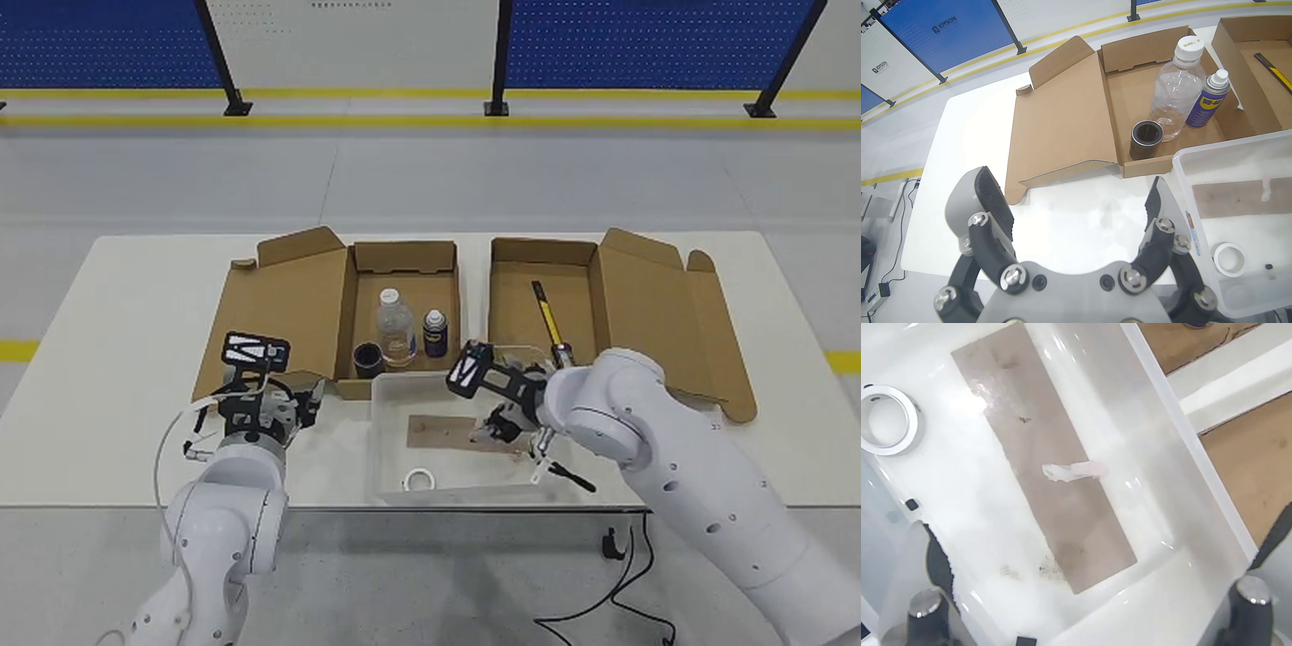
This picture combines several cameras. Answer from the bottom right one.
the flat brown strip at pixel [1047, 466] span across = 0.057m
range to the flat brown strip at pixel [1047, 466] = 0.246m
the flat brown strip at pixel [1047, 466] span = 0.215m
